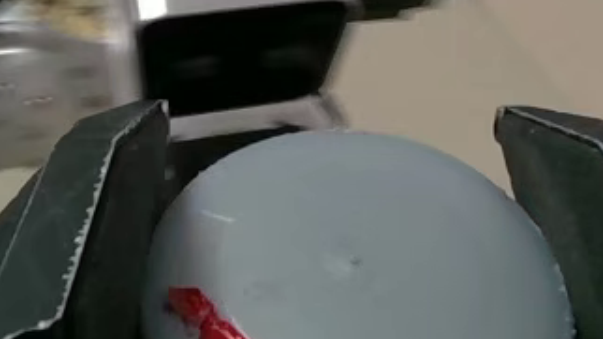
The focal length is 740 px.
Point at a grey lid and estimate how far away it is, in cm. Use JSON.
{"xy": [366, 261], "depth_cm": 7.8}
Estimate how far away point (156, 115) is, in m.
0.097
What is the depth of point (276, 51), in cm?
15.1
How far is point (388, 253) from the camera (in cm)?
7.8
